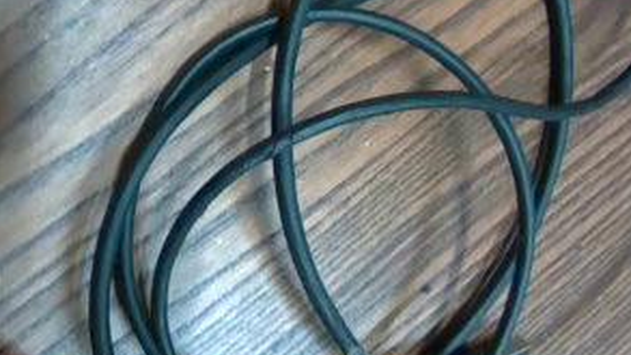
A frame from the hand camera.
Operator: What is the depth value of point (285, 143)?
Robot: Roughly 0.148 metres
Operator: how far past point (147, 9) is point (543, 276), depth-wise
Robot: Roughly 0.071 metres
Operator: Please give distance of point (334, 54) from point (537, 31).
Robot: Roughly 0.057 metres
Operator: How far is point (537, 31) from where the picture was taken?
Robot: Roughly 0.185 metres
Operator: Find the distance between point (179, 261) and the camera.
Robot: Roughly 0.148 metres
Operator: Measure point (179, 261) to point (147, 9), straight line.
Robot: Roughly 0.053 metres
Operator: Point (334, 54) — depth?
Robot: Roughly 0.157 metres
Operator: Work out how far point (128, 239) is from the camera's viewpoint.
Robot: Roughly 0.138 metres
